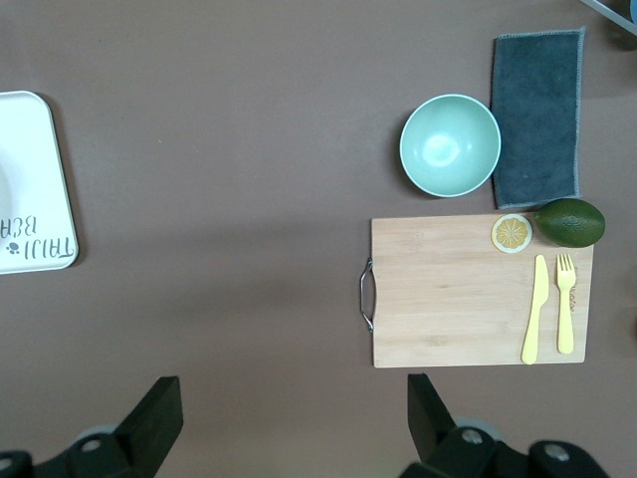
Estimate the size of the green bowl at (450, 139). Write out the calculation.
Physical size ≈ 13.6 cm
Opposite edges: (450, 94), (450, 196)
Size in pixels = 196 - 94 = 102 px
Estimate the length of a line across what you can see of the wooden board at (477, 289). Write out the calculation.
Physical size ≈ 32.4 cm
Opposite edges: (376, 292), (590, 287)
Size in pixels = √((590 - 376)² + (292 - 287)²) = 214 px
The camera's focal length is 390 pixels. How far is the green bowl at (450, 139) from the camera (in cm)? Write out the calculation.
Distance from the camera = focal length · physical size / size in pixels = 390 · 13.6 / 102 = 52.0 cm
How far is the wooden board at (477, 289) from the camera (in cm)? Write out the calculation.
Distance from the camera = focal length · physical size / size in pixels = 390 · 32.4 / 214 = 59.0 cm
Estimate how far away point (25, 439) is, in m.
0.655
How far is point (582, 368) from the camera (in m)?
0.606
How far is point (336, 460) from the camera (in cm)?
64.5
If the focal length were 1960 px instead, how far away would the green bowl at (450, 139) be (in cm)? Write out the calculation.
Distance from the camera = focal length · physical size / size in pixels = 1960 · 13.6 / 102 = 261.3 cm
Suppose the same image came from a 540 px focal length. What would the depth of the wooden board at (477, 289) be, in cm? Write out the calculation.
Distance from the camera = focal length · physical size / size in pixels = 540 · 32.4 / 214 = 81.8 cm
